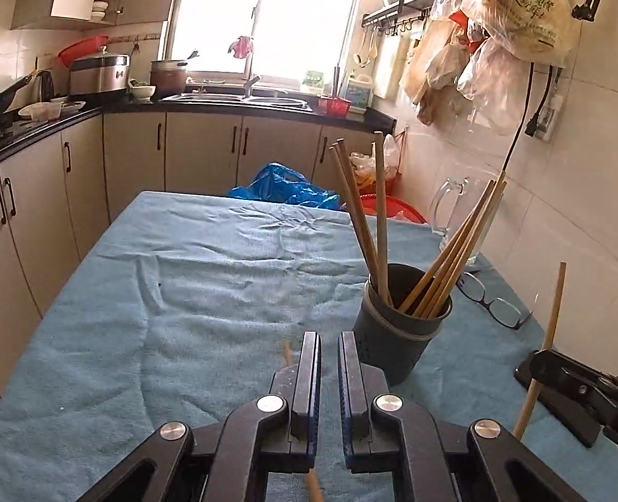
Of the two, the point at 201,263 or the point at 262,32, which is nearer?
the point at 201,263

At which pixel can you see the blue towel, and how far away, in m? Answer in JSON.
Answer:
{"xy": [178, 302], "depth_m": 0.339}

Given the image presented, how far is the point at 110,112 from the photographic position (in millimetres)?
1196

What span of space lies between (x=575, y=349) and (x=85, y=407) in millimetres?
751

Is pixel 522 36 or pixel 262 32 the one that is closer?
pixel 522 36

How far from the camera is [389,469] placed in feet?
0.22

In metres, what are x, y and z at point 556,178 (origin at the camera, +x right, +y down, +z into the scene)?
(0.529, -0.162, 0.516)

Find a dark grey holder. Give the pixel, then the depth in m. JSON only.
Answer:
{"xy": [394, 333], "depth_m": 0.249}

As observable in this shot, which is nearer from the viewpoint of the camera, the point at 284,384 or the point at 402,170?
the point at 284,384

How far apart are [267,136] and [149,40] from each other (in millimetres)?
1107

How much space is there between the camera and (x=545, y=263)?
0.54 metres

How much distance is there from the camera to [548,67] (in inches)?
19.11

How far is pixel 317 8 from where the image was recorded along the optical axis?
5.090ft

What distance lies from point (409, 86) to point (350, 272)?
37.10 inches

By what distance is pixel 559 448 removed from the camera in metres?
0.22

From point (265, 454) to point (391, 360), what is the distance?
225 millimetres

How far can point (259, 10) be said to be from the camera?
1523mm

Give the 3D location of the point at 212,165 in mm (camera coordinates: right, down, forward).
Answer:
(-459, -407, 1418)

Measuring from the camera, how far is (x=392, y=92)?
4.660 feet
